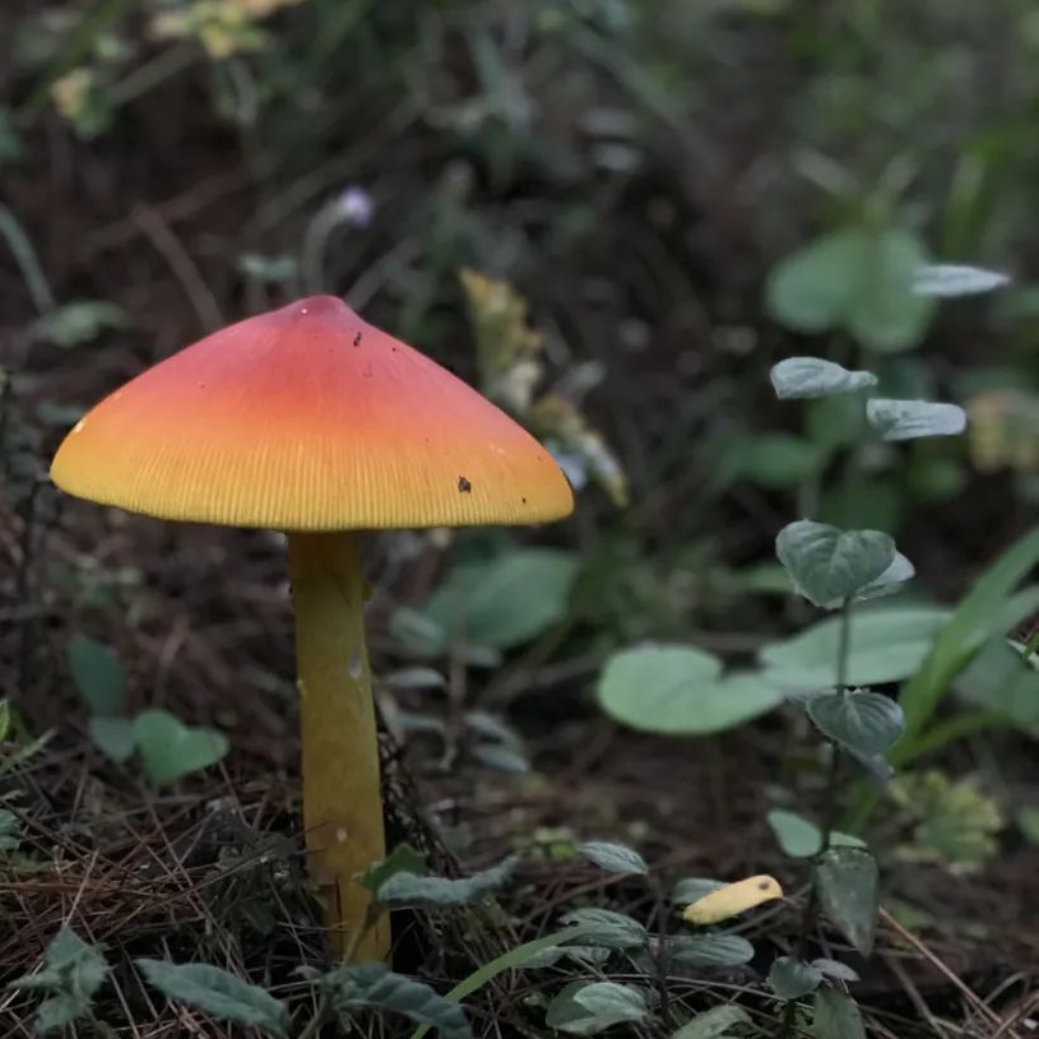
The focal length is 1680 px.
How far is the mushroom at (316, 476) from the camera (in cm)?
32.0
